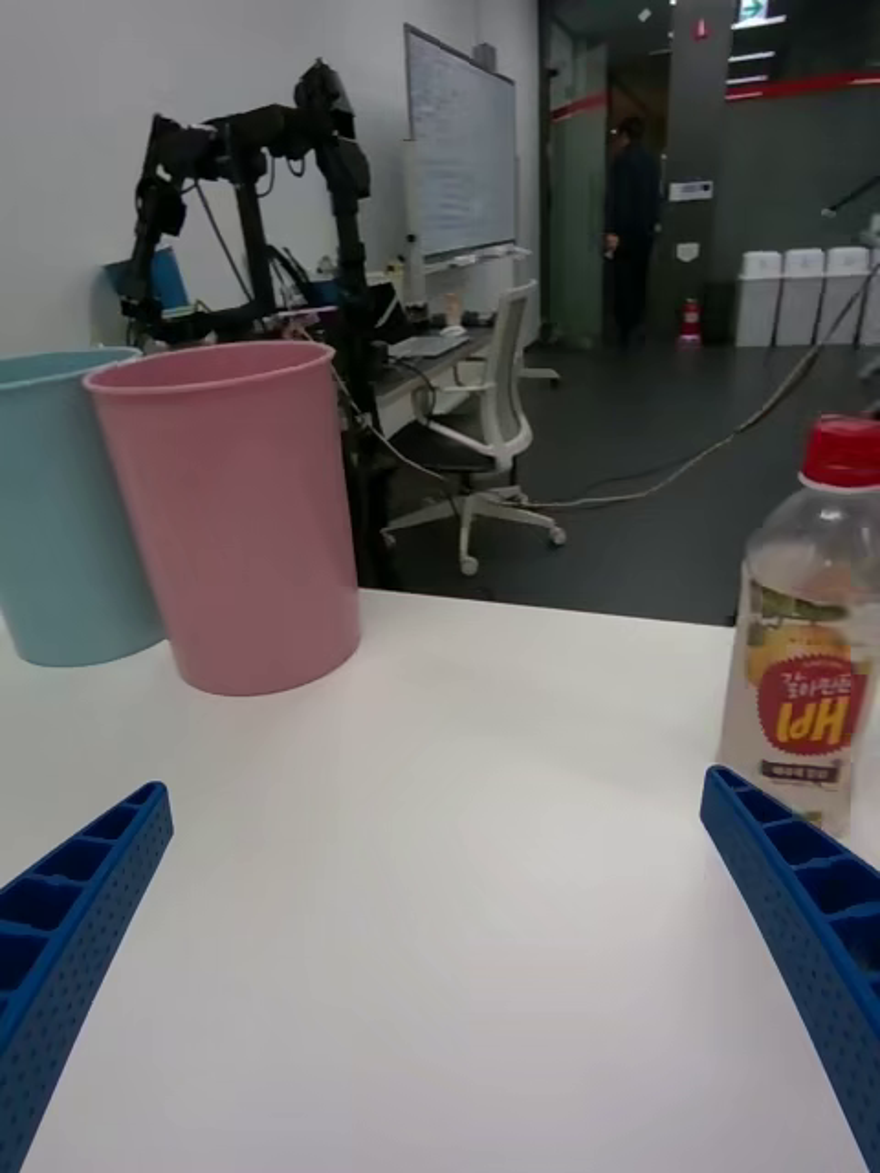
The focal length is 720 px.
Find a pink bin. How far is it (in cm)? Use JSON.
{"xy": [237, 503], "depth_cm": 44.8}
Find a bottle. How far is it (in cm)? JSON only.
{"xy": [802, 686], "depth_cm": 32.2}
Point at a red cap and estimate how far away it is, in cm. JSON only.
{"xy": [835, 449], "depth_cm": 29.0}
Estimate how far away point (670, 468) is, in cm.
339.3
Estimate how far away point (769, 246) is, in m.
5.879
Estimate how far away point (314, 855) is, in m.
0.380
